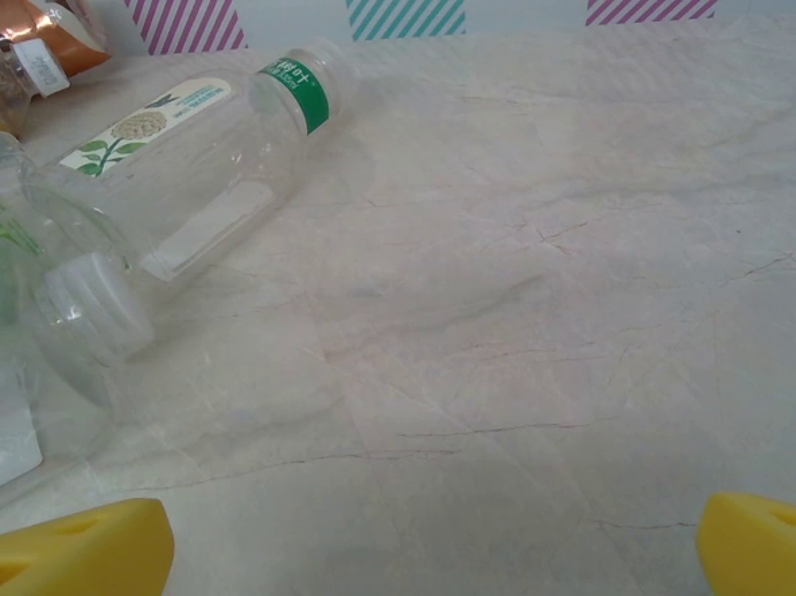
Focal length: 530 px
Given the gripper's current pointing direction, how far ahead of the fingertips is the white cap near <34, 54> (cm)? 30.1 cm
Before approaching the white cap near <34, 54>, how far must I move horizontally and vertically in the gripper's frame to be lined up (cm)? left 24.7 cm, then up 7.9 cm
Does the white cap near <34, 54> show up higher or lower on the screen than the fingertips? higher
